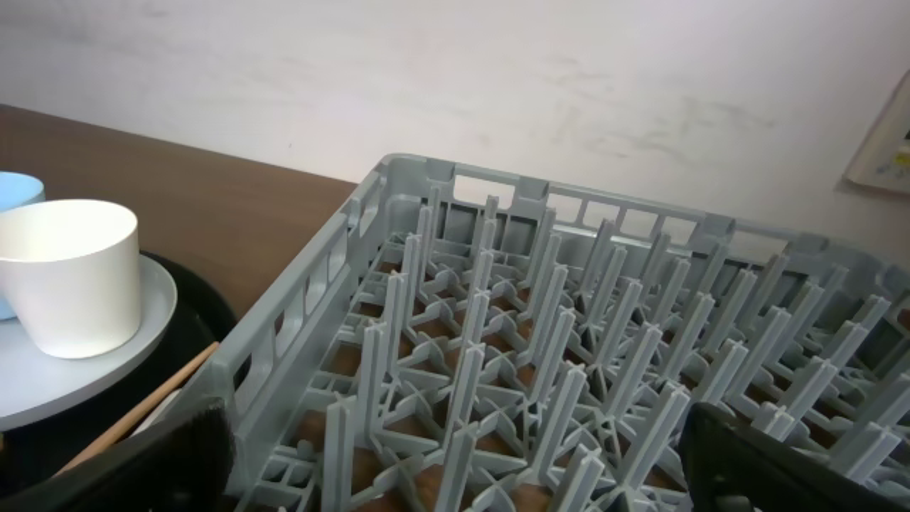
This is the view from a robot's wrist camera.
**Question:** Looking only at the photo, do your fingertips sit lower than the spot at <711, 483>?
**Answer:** no

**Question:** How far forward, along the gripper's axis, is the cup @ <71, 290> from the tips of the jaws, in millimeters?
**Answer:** 152

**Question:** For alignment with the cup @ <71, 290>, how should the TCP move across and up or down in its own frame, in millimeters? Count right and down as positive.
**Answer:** [-215, 54]

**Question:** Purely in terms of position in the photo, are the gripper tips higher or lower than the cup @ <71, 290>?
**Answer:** lower

